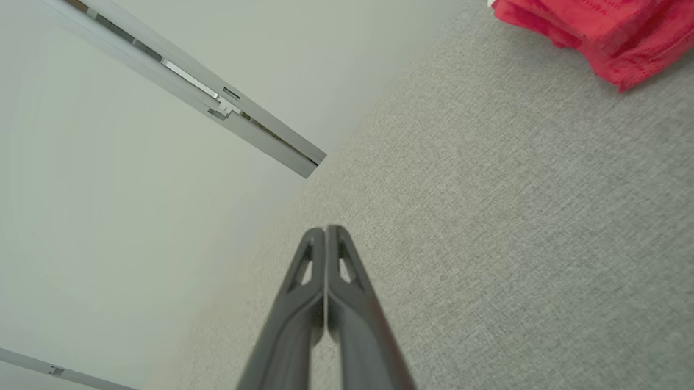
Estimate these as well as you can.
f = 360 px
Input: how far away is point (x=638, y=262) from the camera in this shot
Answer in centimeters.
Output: It's roughly 15.4 cm from the lens.
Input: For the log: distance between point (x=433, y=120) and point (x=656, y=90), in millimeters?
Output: About 147 mm, straight-line.
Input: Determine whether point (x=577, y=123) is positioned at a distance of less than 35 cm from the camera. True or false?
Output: True.
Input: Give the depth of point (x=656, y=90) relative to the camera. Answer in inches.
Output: Depth: 7.1 in.
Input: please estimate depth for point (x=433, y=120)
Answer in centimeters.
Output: I'd estimate 30.8 cm.
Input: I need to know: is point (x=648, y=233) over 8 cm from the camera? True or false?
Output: True.
